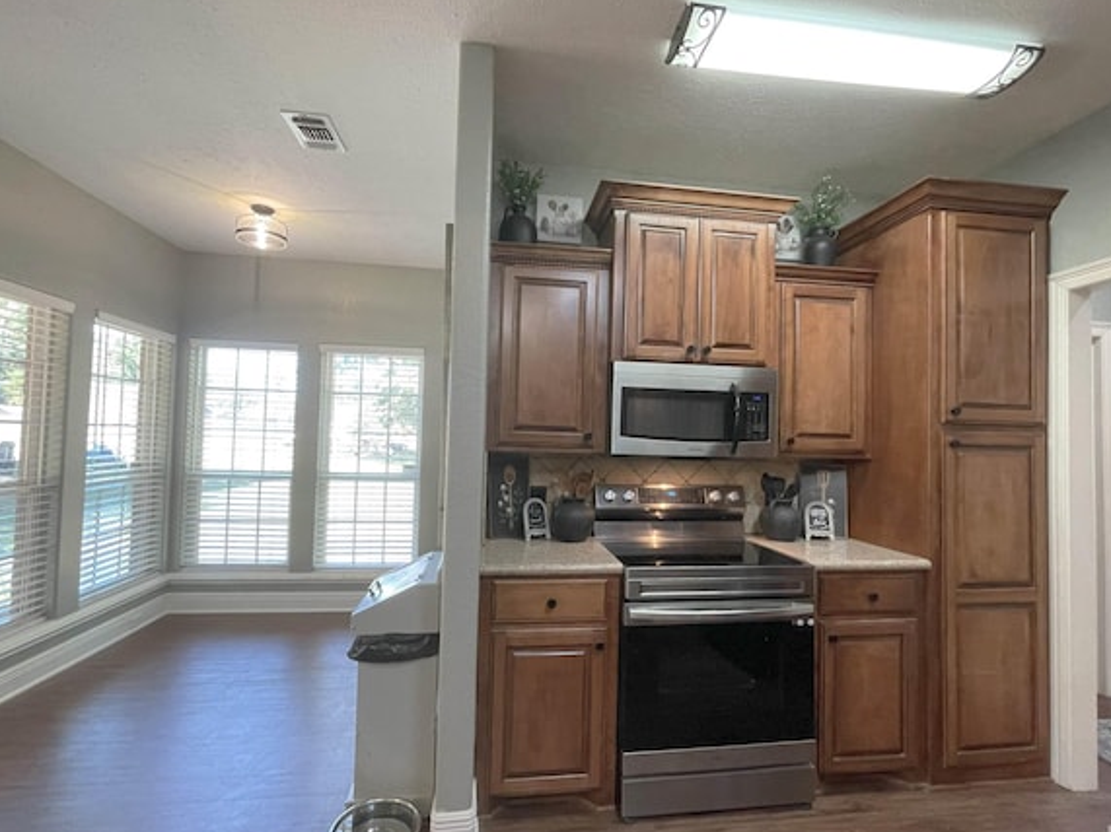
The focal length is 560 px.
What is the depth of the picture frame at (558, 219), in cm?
264.8
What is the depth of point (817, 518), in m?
2.74
